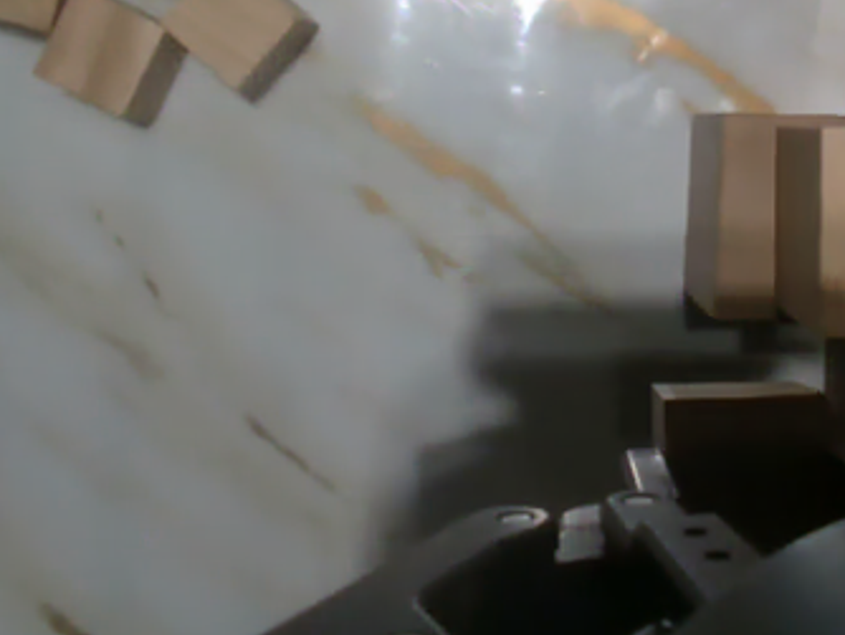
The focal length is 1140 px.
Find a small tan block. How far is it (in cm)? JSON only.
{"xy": [115, 56], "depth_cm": 33.8}
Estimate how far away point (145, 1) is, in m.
0.365
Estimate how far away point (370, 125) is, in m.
0.371
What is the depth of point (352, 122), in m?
0.370
